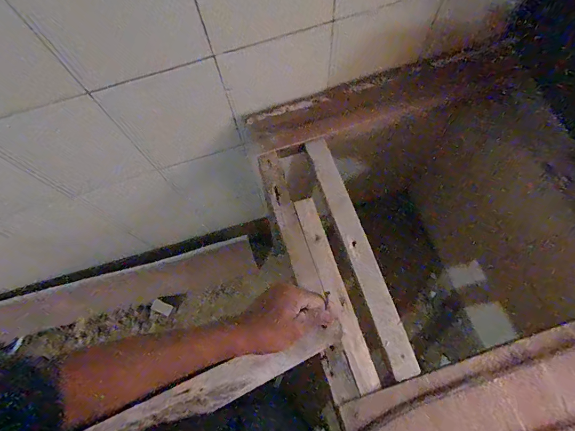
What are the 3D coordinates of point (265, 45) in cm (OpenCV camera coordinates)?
(-3.6, -28.1, 53.9)

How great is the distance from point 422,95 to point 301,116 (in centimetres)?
25.3

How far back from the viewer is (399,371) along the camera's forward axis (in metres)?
0.480

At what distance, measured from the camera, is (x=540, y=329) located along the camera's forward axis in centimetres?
49.0

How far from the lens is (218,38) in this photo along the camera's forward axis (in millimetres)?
494

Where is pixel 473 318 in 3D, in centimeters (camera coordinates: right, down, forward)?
(28.4, 15.7, 49.9)

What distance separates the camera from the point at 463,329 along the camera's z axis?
0.491m

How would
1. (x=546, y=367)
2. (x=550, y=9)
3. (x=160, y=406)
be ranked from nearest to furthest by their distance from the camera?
(x=160, y=406)
(x=546, y=367)
(x=550, y=9)

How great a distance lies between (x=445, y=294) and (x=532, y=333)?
0.128 meters

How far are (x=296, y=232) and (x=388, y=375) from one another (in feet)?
0.850

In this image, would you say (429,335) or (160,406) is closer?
(160,406)

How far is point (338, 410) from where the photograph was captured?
0.469 metres

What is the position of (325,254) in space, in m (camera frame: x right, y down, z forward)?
(0.064, 0.066, 0.558)

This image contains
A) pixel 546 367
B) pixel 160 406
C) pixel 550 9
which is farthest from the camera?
pixel 550 9

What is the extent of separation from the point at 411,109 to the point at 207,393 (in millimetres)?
621

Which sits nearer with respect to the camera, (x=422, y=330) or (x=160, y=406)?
(x=160, y=406)

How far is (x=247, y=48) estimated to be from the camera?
1.733 ft

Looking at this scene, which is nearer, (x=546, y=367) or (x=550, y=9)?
(x=546, y=367)

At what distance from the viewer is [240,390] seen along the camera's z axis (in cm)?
38.6

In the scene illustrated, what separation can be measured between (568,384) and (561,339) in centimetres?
6.0

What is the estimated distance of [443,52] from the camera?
624 mm

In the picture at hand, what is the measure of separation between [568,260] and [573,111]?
0.852ft

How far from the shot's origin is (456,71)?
63.4 centimetres
